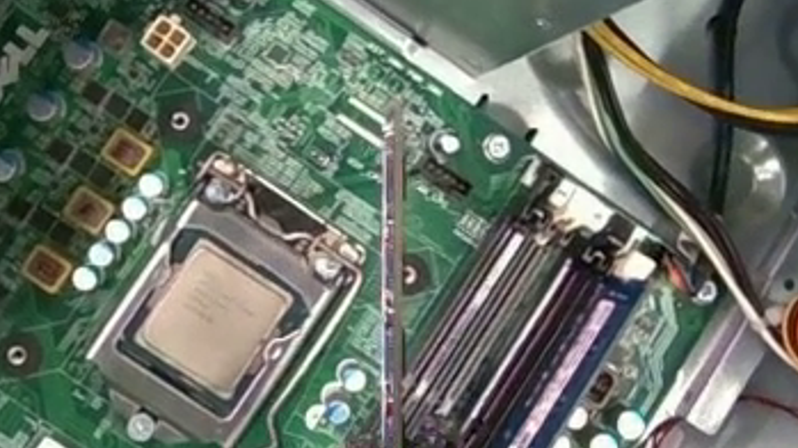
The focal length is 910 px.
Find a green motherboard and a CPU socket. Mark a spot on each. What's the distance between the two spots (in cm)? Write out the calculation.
Green motherboard: pixel (122, 69), depth ≈ 24.7 cm
CPU socket: pixel (213, 325), depth ≈ 23.8 cm
Gap across the image ≈ 7.3 cm
Depth gap = 24.7 - 23.8 = 0.9 cm
Total distance = sqrt(gap across the image^2 + depth gap^2) = sqrt(7.3^2 + 0.9^2) = 7.4 cm
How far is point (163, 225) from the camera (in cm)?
24.2
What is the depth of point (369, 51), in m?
0.255
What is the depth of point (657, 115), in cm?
27.1
